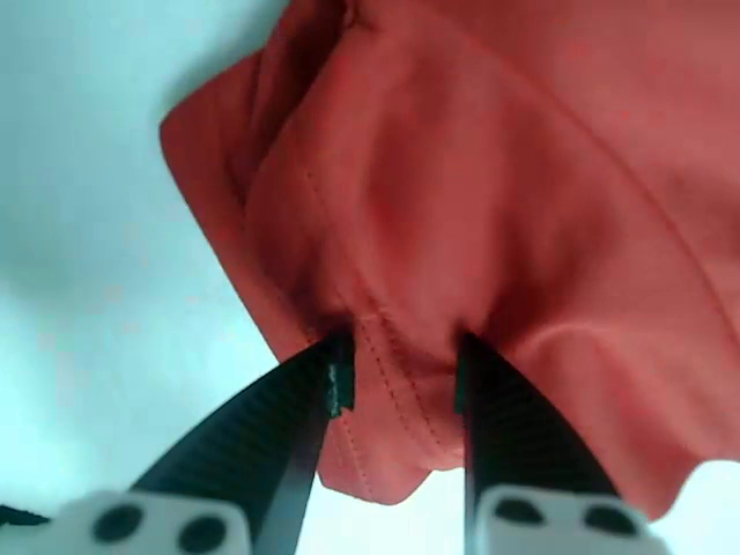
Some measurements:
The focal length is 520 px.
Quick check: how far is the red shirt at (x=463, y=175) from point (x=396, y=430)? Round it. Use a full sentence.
A straight line from the red shirt at (x=463, y=175) to point (x=396, y=430) would be 7 centimeters long.
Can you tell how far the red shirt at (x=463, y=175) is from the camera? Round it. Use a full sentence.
The red shirt at (x=463, y=175) has a depth from the camera of 12 centimeters.
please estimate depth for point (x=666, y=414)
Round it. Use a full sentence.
From where the picture was taken, point (x=666, y=414) is about 14 centimeters away.
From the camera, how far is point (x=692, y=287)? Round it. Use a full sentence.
The depth of point (x=692, y=287) is 12 centimeters.
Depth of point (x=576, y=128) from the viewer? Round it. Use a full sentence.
The camera sees point (x=576, y=128) at a depth of 11 centimeters.
